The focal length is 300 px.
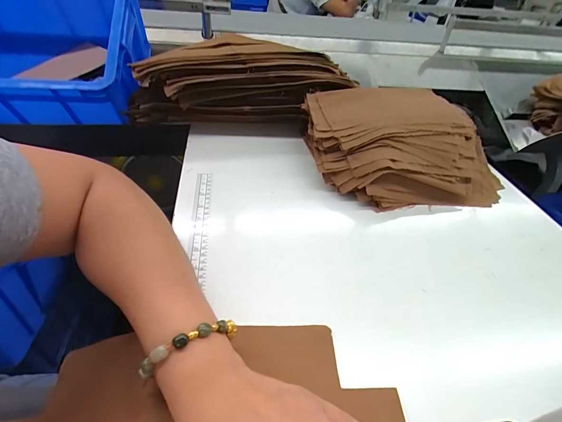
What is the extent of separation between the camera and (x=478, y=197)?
1.495 ft

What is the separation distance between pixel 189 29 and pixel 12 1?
375mm

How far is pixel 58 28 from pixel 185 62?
0.449m

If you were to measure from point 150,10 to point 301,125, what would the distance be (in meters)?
0.551

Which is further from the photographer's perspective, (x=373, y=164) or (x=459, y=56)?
(x=459, y=56)

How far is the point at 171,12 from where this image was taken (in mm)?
766

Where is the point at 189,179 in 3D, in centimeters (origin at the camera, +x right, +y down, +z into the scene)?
(-14.0, -4.9, 46.4)

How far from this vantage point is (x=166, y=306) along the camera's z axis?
0.227m

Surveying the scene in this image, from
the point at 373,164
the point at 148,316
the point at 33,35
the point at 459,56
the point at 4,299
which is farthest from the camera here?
the point at 459,56

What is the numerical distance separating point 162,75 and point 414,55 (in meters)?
0.774

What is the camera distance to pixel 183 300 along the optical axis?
23.6 cm

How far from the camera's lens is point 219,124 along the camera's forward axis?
0.575 m

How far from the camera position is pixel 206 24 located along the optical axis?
77.3cm

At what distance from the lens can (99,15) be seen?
665 mm

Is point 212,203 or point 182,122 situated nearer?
point 212,203

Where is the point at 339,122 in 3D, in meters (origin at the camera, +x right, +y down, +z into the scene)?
(0.087, -0.131, 0.447)

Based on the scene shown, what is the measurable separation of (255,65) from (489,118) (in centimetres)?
73.7

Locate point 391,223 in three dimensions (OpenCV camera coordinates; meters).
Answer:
(0.158, 0.018, 0.430)

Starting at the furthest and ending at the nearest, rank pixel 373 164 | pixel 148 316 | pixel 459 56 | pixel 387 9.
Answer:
pixel 387 9, pixel 459 56, pixel 373 164, pixel 148 316

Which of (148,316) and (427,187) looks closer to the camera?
(148,316)

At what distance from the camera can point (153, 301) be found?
22.7 centimetres

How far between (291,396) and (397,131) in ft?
1.189

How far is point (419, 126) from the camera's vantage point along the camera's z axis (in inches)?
17.30
